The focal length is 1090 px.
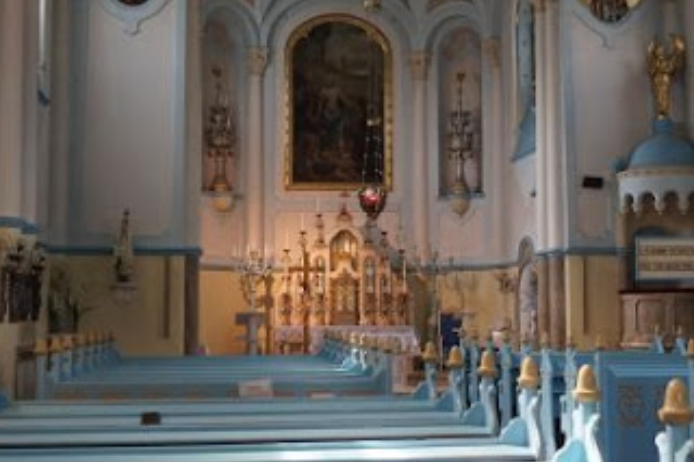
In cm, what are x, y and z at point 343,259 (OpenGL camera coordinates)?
(-6, -56, -2191)

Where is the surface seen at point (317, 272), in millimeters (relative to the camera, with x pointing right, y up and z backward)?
(-576, -816, -21715)

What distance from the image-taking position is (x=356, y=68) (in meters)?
23.4

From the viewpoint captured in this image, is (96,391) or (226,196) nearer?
(96,391)

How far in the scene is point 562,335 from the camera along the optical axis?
53.9ft

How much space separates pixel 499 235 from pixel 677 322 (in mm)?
7119

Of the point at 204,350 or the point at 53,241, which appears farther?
the point at 204,350

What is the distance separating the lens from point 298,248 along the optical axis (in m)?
22.5

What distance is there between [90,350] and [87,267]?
13.5 feet

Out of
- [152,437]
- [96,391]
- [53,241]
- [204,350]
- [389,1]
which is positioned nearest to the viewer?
[152,437]

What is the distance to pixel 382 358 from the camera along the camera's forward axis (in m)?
10.1

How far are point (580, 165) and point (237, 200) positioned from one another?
8.47m

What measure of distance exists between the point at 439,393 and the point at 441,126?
52.7 feet

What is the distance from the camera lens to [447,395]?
7.07m

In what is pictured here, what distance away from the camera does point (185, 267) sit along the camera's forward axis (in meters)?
15.9

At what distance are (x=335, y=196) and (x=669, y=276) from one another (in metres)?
8.88

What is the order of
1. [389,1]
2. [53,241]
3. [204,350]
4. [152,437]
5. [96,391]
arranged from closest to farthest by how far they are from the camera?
[152,437] → [96,391] → [53,241] → [204,350] → [389,1]

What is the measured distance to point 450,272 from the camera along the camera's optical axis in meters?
22.5

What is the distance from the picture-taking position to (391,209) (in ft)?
75.4

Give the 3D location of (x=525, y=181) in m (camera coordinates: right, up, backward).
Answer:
(3.44, 0.96, -20.79)

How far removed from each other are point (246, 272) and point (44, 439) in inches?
634

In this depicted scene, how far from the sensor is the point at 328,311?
21.7m
